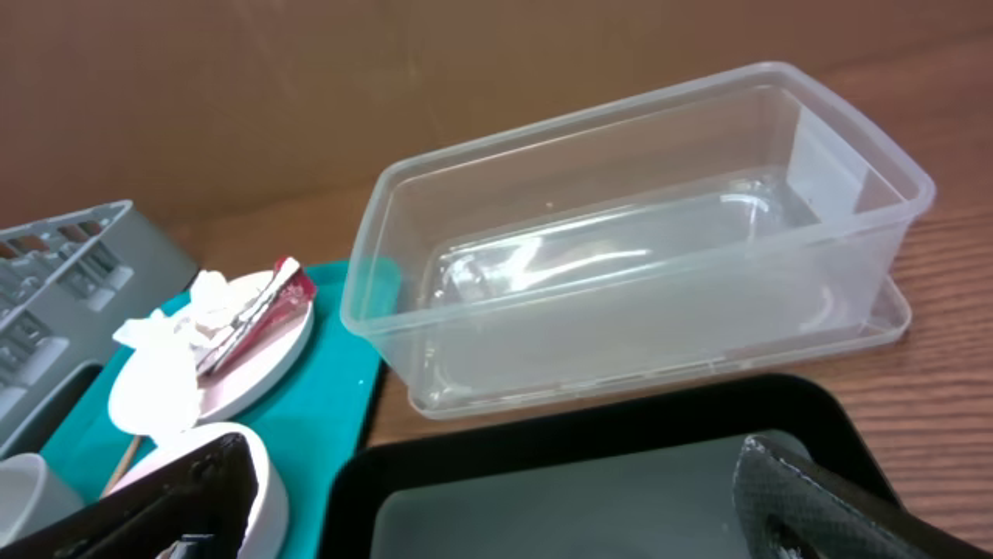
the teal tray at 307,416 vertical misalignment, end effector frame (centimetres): down: 18.6
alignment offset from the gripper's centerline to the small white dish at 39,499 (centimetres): left: 29.5 and down: 19.5
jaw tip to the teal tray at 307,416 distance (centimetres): 33.0
